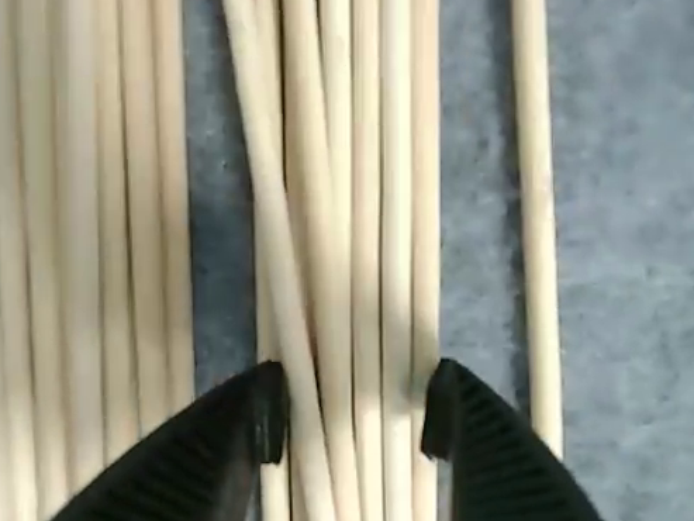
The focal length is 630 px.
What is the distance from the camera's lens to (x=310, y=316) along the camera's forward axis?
0.127 m

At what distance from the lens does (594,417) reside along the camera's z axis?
5.21 inches

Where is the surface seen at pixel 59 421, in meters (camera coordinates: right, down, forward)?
(-0.058, 0.033, 0.128)

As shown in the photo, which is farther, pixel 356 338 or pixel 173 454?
pixel 356 338

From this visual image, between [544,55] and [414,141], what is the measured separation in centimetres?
2.9

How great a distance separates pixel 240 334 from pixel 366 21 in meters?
0.066

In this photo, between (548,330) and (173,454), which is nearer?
(173,454)

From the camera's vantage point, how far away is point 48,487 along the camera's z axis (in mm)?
127

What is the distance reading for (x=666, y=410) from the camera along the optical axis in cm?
13.2

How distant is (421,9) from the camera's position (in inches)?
4.71

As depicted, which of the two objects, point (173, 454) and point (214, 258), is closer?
point (173, 454)

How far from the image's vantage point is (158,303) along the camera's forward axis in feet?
0.414

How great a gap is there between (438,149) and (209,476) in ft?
0.237

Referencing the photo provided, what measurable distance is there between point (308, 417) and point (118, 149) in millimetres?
64

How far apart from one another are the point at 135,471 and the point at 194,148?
0.202ft

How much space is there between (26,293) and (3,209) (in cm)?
1.7

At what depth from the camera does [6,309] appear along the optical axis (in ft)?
0.414

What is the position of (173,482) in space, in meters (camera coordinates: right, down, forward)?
(-0.025, 0.032, 0.090)

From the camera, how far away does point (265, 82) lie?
120 mm

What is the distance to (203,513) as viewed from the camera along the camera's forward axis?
0.280ft

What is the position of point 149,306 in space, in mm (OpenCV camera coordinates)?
(-40, 9, 126)
